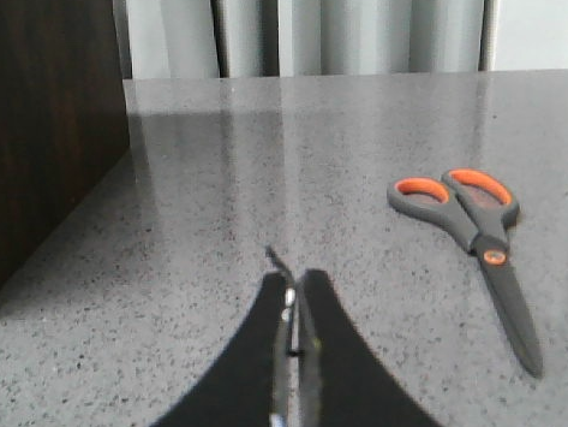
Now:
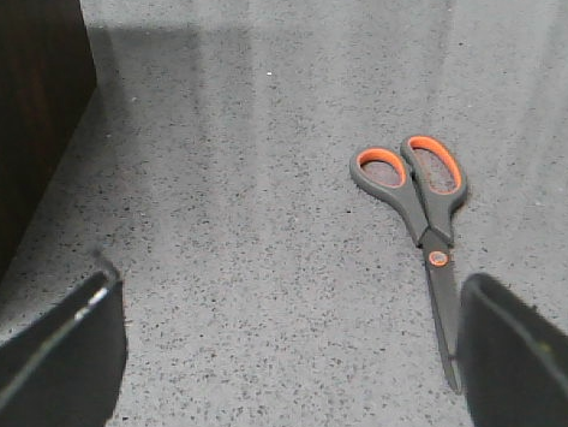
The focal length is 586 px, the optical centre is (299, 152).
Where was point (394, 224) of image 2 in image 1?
[440, 238]
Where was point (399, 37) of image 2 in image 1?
[430, 114]
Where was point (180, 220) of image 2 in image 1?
[204, 238]
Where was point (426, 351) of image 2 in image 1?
[492, 341]
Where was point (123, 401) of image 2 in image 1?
[123, 384]
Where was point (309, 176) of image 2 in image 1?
[343, 205]
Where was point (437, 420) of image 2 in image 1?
[515, 403]
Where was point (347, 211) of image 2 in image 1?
[387, 229]
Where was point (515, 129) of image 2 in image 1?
[564, 170]
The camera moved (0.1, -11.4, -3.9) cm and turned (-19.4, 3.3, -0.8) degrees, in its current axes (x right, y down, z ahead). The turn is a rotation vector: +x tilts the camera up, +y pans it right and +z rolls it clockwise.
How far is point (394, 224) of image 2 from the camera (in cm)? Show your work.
Match in image 1: (440, 238)
Lens distortion: small
With the camera's turn undone = (440, 238) rotated by (19.4, -3.3, 0.8) degrees = (406, 39)
Disparity in y = 39 − 224 = -185 px
Pixels from centre = 39 − 152 = -113 px
Depth = (focal length × move down − pixels from centre × move ahead) ÷ disparity = (586 × (-11.4) − (-113) × (-3.9)) ÷ (-185) = (-6680.4 − 440.7) ÷ (-185) = -7121.1 ÷ (-185) = 38.5 cm
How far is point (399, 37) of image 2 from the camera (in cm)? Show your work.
Match in image 1: (430, 114)
Lens distortion: small
With the camera's turn undone = (430, 114) rotated by (19.4, -3.3, 0.8) degrees = (406, -95)
Disparity in y = -95 − 37 = -132 px
Pixels from centre = -95 − 152 = -247 px
Depth = (focal length × move down − pixels from centre × move ahead) ÷ disparity = (586 × (-11.4) − (-247) × (-3.9)) ÷ (-132) = (-6680.4 − 963.3) ÷ (-132) = -7643.7 ÷ (-132) = 57.9 cm
